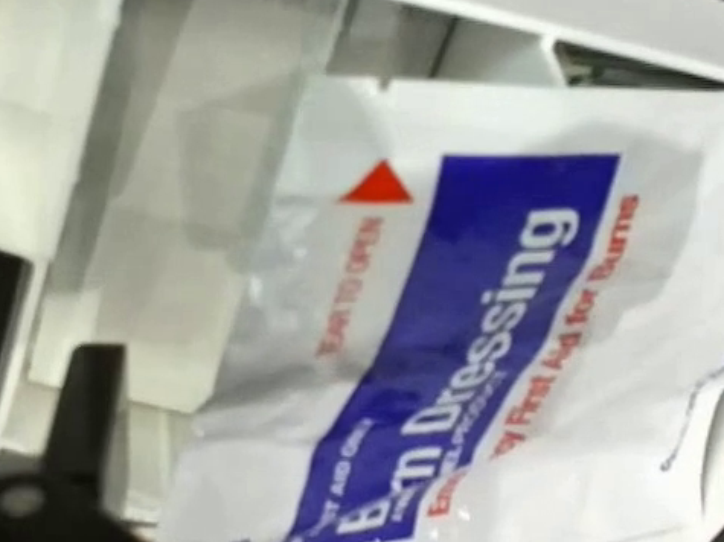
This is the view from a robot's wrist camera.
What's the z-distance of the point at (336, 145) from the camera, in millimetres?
Roughly 151 millimetres.
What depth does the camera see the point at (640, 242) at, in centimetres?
Roughly 19.2 centimetres.
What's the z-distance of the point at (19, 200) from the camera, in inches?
Roughly 7.2 inches.
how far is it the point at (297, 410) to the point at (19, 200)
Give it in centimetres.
Roughly 5.9 centimetres.
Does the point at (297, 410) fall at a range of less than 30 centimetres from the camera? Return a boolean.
True
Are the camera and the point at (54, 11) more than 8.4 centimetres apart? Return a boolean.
True
